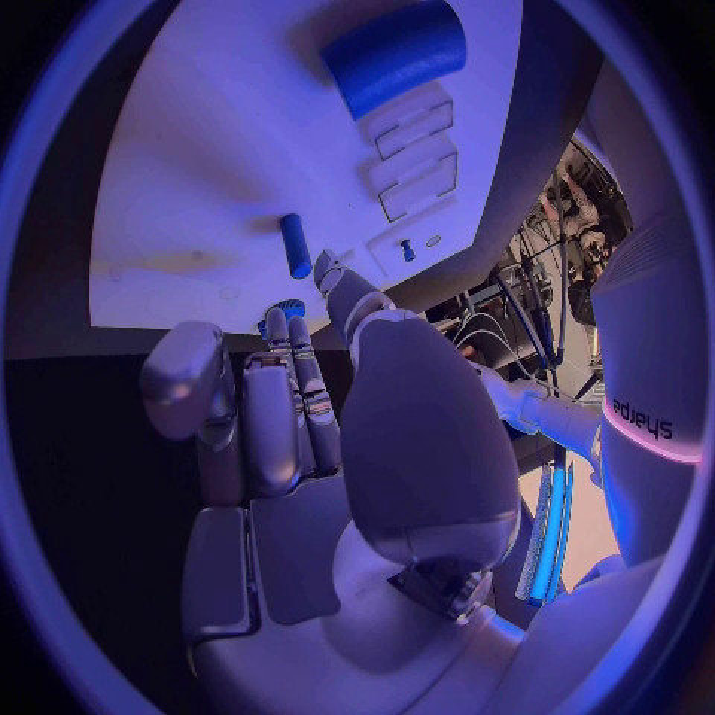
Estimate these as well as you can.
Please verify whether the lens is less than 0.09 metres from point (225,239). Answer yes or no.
no
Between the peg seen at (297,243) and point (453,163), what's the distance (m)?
0.13 metres
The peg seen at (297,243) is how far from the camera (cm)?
13 centimetres
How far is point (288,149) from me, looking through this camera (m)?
0.09 metres
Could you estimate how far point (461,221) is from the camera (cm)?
23 centimetres
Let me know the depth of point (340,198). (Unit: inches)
6 inches
